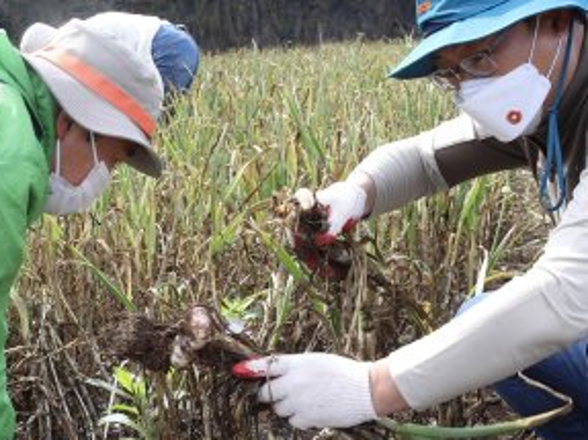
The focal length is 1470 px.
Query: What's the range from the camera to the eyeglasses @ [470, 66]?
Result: 2.157m.
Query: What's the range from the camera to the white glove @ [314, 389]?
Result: 2.000m.
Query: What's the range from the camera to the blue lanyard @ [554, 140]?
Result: 2.167m.
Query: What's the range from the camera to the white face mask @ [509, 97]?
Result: 2.139m.
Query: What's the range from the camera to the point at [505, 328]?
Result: 1.939m.
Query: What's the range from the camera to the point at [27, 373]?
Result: 2.479m.
